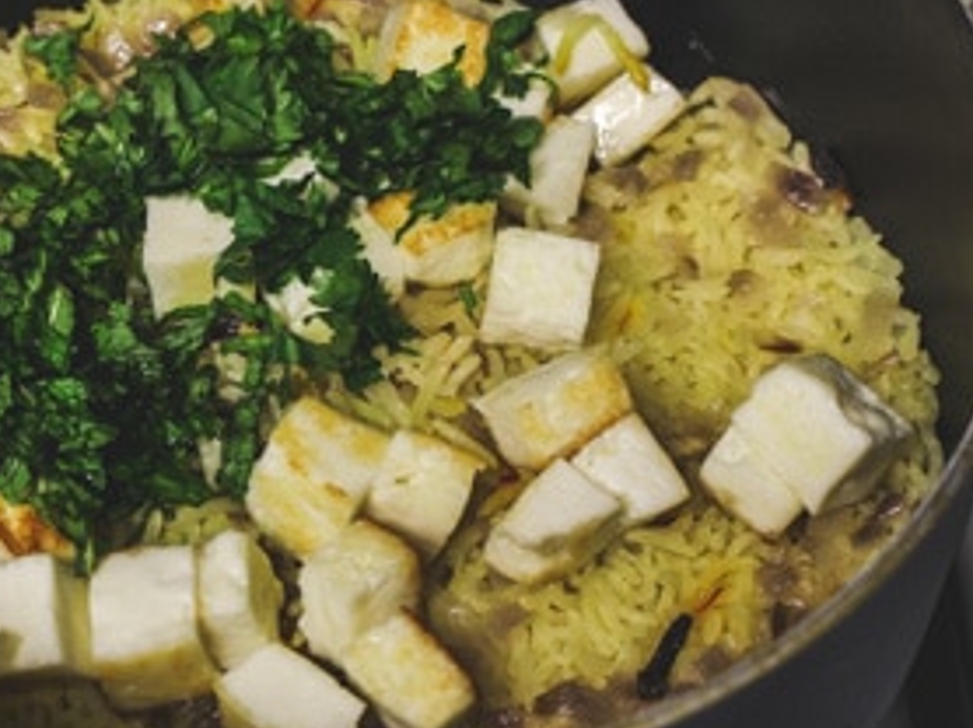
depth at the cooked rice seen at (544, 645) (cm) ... 45
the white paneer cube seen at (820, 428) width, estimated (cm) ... 2
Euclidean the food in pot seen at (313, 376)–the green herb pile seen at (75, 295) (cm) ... 4
